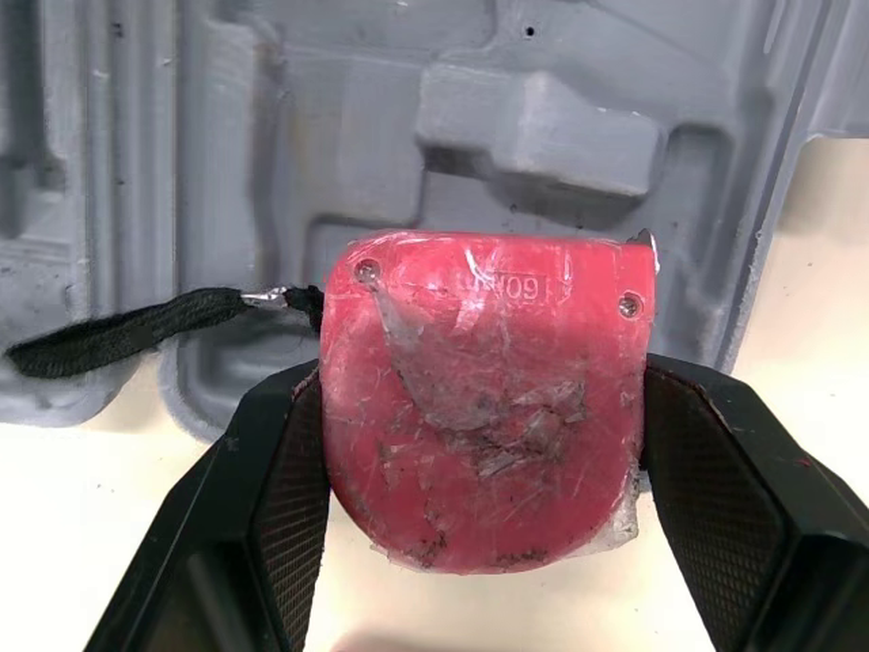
Before I do anything, I need to know how wide the red tape measure is. Answer: approximately 5.3 cm
